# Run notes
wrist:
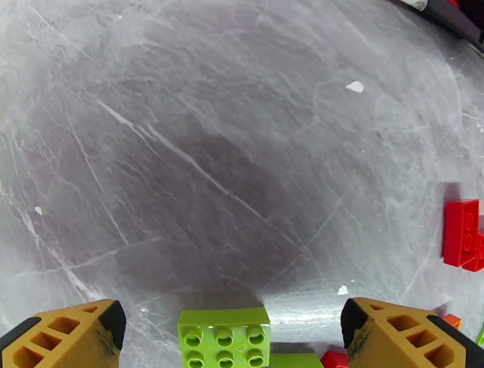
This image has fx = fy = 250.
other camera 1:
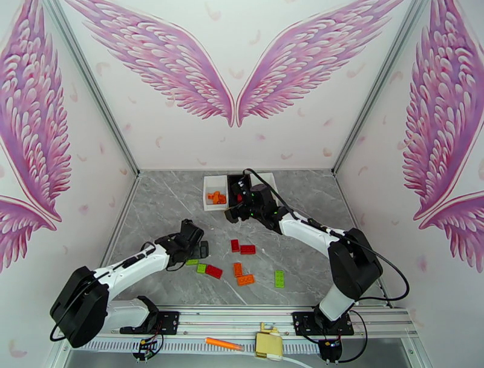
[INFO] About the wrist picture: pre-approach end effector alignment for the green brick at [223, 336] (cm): left by 0.8 and down by 3.2
